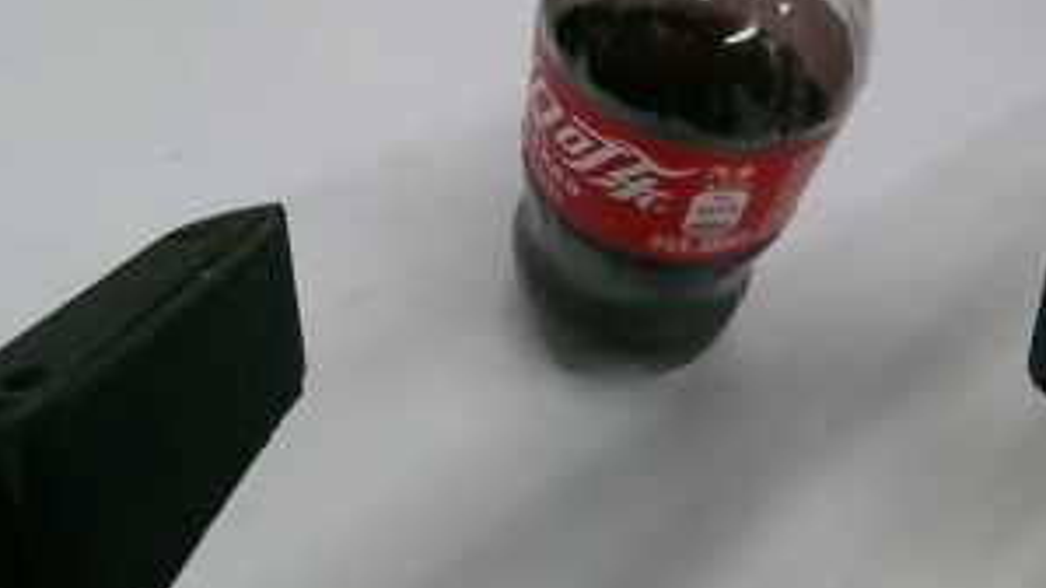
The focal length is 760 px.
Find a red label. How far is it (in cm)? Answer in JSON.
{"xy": [662, 197], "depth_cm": 14.2}
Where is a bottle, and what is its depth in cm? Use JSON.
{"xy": [701, 33], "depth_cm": 12.9}
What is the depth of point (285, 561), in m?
0.165
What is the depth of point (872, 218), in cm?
25.0
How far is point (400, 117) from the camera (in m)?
0.243
